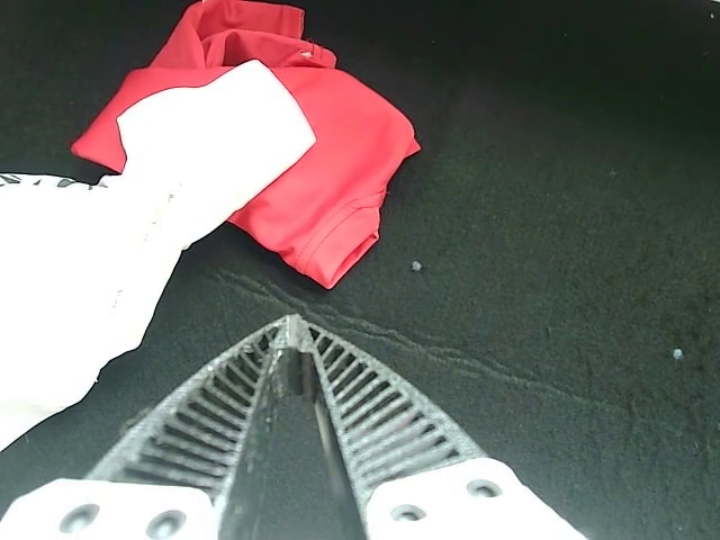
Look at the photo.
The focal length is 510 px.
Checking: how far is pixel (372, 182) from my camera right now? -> 0.350 metres
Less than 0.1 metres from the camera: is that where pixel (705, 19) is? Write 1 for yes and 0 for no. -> 0
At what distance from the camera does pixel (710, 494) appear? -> 0.275 metres
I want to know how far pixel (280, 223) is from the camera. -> 0.347 metres
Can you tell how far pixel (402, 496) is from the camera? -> 0.077 metres
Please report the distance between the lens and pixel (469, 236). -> 0.350 metres
